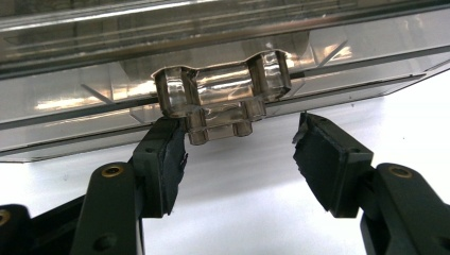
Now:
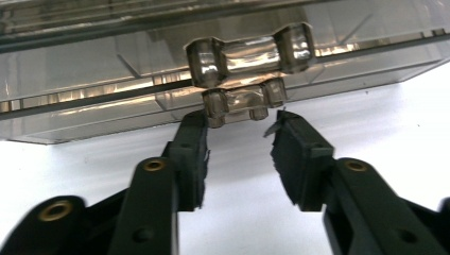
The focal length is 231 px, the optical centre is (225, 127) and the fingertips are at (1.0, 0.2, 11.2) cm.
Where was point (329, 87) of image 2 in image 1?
[313, 101]
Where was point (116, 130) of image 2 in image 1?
[96, 147]
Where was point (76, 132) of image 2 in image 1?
[54, 149]
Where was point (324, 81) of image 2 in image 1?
[306, 94]
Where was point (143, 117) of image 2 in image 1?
[123, 132]
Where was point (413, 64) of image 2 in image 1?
[396, 77]
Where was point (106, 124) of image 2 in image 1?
[84, 141]
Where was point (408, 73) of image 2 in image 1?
[392, 87]
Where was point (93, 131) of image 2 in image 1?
[72, 148]
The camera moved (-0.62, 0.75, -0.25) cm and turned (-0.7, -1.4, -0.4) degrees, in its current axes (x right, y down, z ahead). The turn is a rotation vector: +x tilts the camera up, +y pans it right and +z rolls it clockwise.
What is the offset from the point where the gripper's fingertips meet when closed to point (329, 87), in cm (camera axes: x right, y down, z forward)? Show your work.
In image 1: (313, 101)
Lens distortion: small
Without the rotation = (313, 101) rotated by (0.7, 1.4, 0.4) degrees = (320, 99)
Disparity in y = 99 - 87 = 12 px
Pixels from centre = 99 - 127 = -28 px
Depth = (focal length * move down - pixels from centre * move ahead) / disparity = (231 * 0.75 - (-28) * (-0.25)) / 12 = (173.25 - 7) / 12 = 166.25 / 12 = 13.9 cm
Right of the camera = (x - centre x) * depth / focal length = (329 - 225) * 13.9 / 231 = 6.3 cm
Down from the camera = (y - centre y) * depth / focal length = (87 - 127) * 13.9 / 231 = -2.4 cm
Offset = (right, down, depth) - fingertips = (6.3, -2.4, 13.9) - (1.0, 0.2, 11.2) = (5.3, -2.6, 2.7) cm
Between the fingers? no
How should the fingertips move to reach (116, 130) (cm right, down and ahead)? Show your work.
In image 1: (96, 147)
Lens distortion: small
Without the rotation = (96, 147) rotated by (0.7, 1.4, 0.4) degrees = (103, 143)
Disparity in x = 103 - 116 = -13 px
Pixels from centre = 103 - 225 = -122 px
Depth = (focal length * move right - pixels from centre * move ahead) / disparity = (231 * (-0.62) - (-122) * (-0.25)) / (-13) = (-143.22 - 30.5) / (-13) = -173.72 / (-13) = 13.4 cm
Right of the camera = (x - centre x) * depth / focal length = (116 - 225) * 13.4 / 231 = -6.3 cm
Down from the camera = (y - centre y) * depth / focal length = (130 - 127) * 13.4 / 231 = 0.2 cm
Offset = (right, down, depth) - fingertips = (-6.3, 0.2, 13.4) - (1.0, 0.2, 11.2) = (-7.3, 0.0, 2.2) cm
Between the fingers? no
